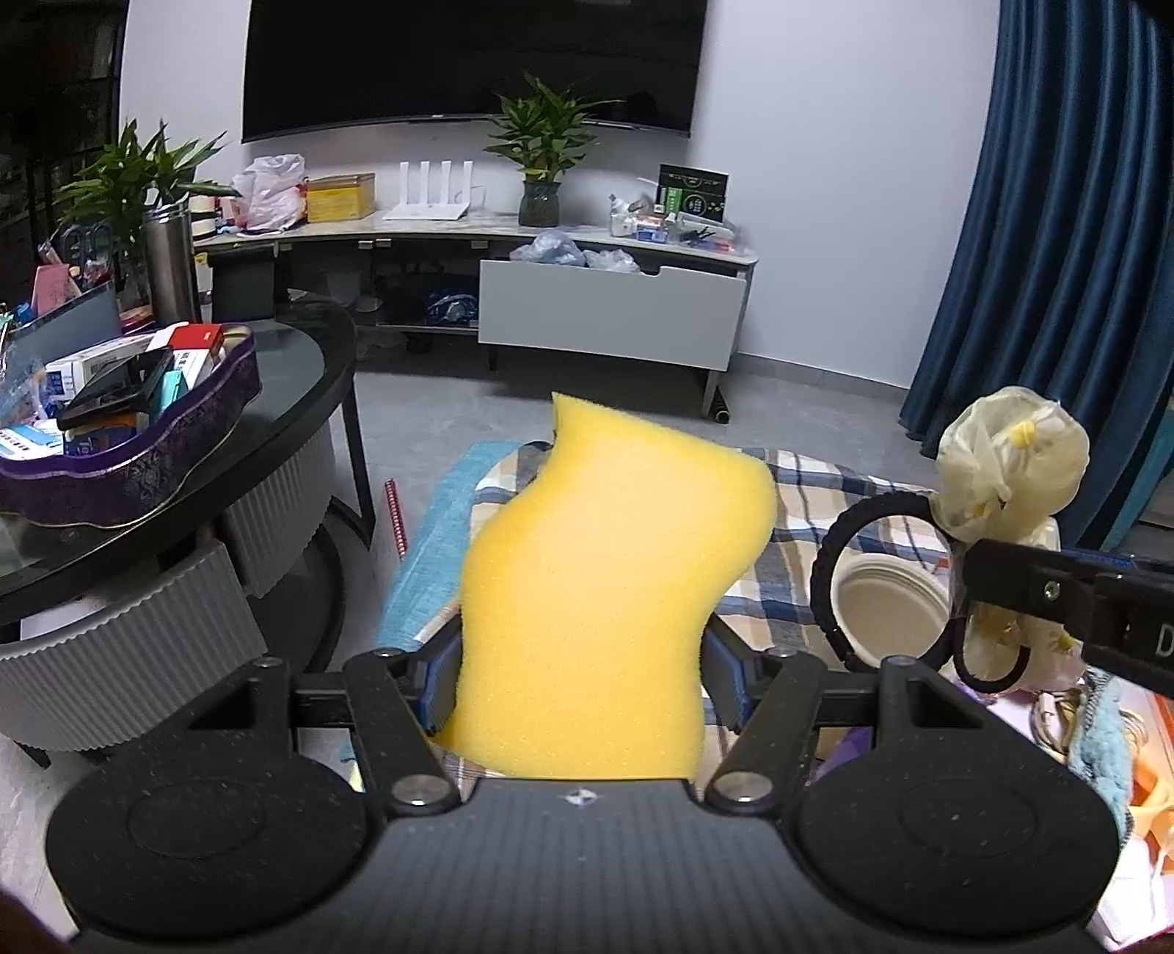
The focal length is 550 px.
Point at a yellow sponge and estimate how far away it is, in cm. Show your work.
Position in the image: (608, 610)
Endpoints: (464, 563), (700, 637)
Size in pixels = sqrt((700 - 464)^2 + (637 - 563)^2) = 247 px
Physical size ≈ 5.5 cm
Distance from the camera = focal length * physical size / size in pixels = 550 * 5.5 / 247 = 12.2 cm
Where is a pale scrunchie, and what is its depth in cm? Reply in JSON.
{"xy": [1012, 463], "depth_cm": 10.6}
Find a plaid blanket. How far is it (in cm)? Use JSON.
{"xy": [799, 485], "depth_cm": 47.7}
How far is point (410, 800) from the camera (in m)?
0.057
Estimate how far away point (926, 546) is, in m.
0.424
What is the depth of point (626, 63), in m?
1.050
